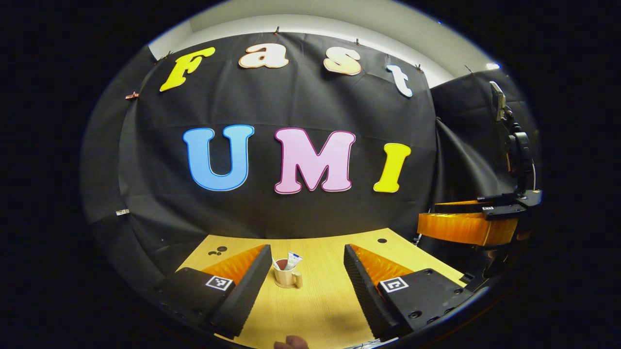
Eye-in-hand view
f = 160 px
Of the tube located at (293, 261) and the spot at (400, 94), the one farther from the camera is the spot at (400, 94).
